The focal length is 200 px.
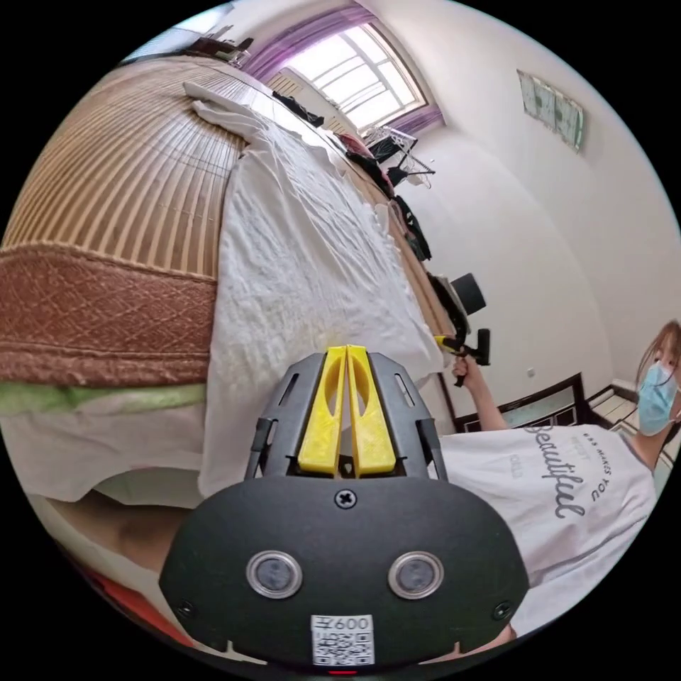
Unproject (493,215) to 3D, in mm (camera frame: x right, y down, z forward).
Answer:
(2516, -2242, 2371)

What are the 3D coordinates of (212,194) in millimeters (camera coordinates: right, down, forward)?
(-173, -202, 181)

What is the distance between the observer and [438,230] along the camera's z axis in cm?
303.4

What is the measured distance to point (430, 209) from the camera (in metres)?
3.040

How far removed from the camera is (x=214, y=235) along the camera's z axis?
0.575 ft

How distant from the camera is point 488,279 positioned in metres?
2.644

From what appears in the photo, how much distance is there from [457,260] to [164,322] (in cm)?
378.6

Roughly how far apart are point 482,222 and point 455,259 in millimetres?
850

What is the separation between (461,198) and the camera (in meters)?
2.642

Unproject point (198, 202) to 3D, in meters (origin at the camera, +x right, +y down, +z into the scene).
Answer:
(-0.175, -0.175, 0.164)

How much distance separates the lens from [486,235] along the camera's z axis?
2.526 metres

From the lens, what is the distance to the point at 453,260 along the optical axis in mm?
2966

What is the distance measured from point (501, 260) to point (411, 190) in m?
2.219

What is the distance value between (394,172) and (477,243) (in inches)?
70.62

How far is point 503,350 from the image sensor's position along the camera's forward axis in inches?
103.33

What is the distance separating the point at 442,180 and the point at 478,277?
2.064 metres

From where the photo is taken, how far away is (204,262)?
15.9 cm
